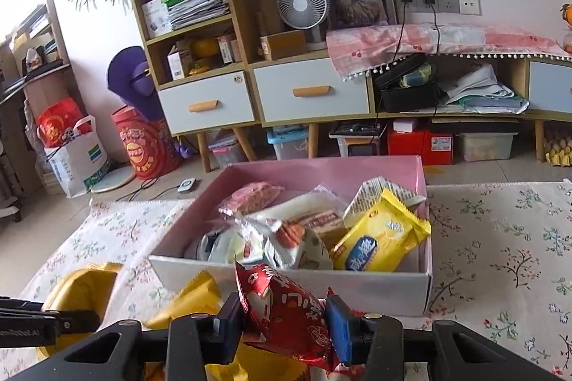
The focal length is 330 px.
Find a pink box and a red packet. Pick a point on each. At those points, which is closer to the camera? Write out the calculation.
Pink box: pixel (385, 293), depth ≈ 22.9 cm
Red packet: pixel (284, 317), depth ≈ 12.0 cm
Compare the depths: 12.0 < 22.9
Closer: red packet
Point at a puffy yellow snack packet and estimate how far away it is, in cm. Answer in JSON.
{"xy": [387, 232], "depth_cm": 25.7}
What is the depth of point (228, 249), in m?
0.32
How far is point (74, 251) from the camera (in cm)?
43.0
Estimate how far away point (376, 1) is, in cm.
96.9
